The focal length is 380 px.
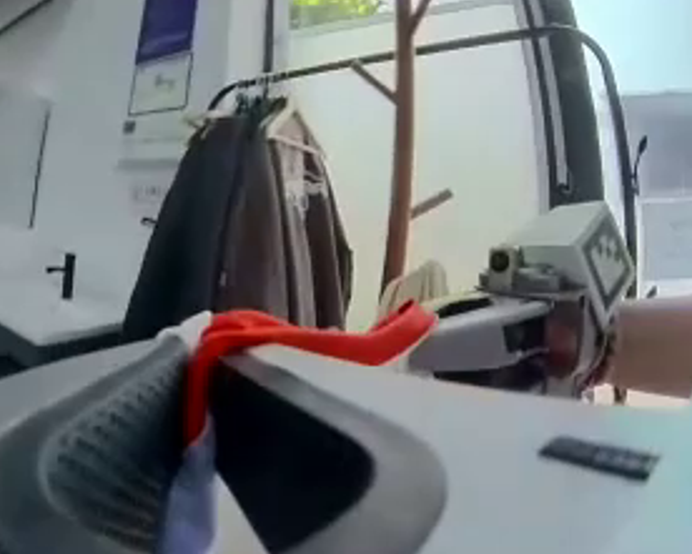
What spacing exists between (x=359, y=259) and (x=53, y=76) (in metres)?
1.697

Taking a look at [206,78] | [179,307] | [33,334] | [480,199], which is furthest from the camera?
[480,199]

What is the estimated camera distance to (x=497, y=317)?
255mm

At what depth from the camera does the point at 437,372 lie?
26.1 centimetres

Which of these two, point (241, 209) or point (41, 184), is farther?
point (41, 184)

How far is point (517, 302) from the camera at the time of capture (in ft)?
0.904

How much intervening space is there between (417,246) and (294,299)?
0.599m

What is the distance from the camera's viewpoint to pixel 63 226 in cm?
130.7

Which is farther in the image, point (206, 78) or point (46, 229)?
point (46, 229)

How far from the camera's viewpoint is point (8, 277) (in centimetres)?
121.5

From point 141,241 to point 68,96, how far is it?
880 millimetres

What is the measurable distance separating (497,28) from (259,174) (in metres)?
1.008

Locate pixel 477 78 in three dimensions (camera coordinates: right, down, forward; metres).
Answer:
(0.470, -0.604, 1.189)

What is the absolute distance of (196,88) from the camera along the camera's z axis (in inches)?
41.57

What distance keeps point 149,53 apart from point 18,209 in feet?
3.277

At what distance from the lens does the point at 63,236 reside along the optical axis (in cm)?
130.8

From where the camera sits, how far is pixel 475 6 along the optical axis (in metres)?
1.158

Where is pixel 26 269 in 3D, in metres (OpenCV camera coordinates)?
(-1.366, 0.062, 1.306)

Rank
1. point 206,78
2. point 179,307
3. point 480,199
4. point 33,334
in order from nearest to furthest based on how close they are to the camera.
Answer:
point 179,307, point 33,334, point 206,78, point 480,199

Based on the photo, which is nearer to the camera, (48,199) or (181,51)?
(181,51)

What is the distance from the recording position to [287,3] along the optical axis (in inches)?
51.02

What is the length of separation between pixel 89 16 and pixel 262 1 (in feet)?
2.965

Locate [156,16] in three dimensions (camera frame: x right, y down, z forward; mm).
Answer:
(-663, -979, 1075)
